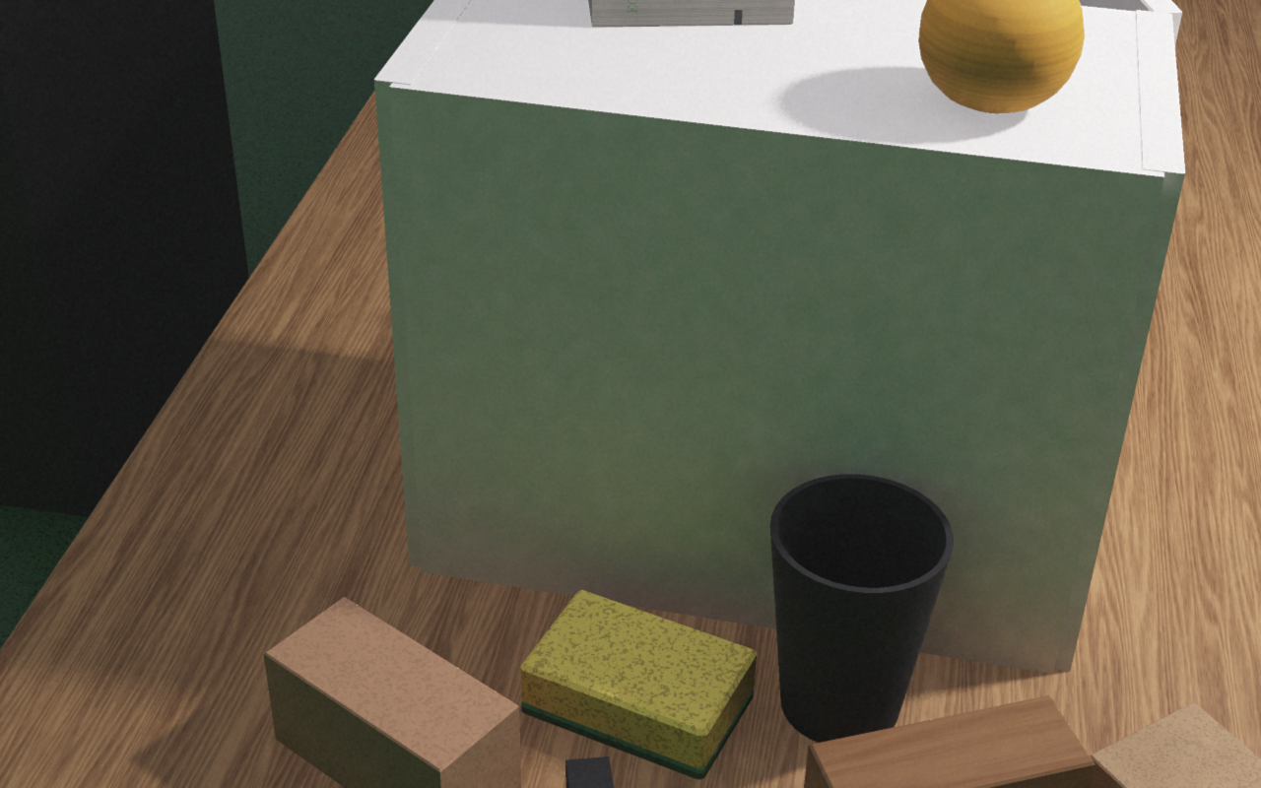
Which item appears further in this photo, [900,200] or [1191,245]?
[1191,245]

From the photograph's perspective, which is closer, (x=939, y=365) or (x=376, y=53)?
(x=939, y=365)

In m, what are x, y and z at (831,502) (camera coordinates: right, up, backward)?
(0.088, -0.048, -0.775)

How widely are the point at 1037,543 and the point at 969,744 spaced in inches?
4.22

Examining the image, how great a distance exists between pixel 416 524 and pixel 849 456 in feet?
0.719

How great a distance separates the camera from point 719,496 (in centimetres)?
80.1

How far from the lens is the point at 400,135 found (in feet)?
2.385

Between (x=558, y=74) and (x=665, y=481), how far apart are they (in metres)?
0.193

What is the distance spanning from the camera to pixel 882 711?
0.768 meters

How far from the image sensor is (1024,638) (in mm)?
811

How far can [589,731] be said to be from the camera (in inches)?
30.63

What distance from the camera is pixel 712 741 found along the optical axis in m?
0.758

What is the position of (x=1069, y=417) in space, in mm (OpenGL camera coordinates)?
(183, -10, -737)

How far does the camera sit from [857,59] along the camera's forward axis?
2.441 feet

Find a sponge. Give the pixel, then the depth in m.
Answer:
[638,683], 0.768 m

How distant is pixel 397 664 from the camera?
74.2 centimetres

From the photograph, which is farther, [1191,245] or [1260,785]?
[1191,245]

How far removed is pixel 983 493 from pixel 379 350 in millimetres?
398

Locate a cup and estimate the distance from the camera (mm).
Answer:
(850,627), 726 mm
